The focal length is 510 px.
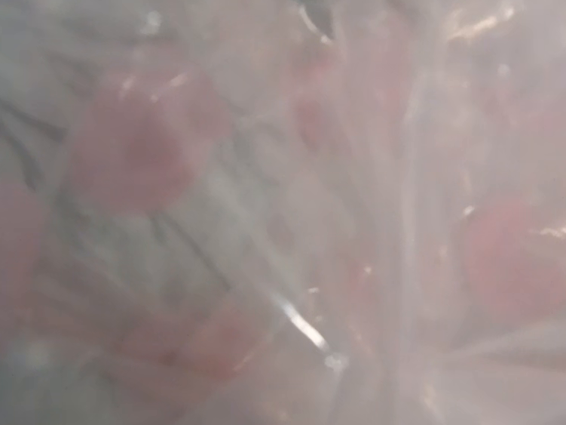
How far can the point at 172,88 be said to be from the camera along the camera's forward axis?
8.8 cm

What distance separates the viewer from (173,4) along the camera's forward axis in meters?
0.087

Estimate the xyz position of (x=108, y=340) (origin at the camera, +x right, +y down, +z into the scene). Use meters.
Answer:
(-0.028, 0.020, 0.083)

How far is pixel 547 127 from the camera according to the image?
98mm

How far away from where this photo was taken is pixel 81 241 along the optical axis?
81mm

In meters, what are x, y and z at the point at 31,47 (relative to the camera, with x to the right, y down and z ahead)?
(-0.036, -0.022, 0.077)

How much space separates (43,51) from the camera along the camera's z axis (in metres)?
0.078

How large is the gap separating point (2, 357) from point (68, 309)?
11mm

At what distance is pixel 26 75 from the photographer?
0.253 feet

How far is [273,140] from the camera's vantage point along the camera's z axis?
9.6 cm

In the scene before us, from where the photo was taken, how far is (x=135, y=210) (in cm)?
8.5

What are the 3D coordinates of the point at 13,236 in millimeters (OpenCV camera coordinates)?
(-40, 4, 77)

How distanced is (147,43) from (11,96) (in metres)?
0.022

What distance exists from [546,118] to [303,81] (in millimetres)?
48

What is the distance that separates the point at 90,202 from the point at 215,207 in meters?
0.021

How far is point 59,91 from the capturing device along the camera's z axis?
0.079 metres
